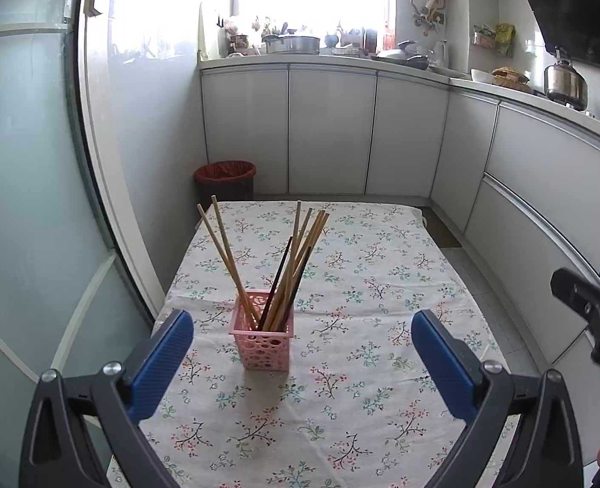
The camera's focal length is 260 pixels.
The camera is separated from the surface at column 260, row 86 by 98.4 cm.
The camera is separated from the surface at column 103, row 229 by 32.2 cm.
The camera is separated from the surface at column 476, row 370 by 6.2 cm.
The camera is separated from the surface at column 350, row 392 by 31.6 cm.
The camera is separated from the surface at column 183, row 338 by 9.9 cm.
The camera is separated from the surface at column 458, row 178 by 104.8 cm.
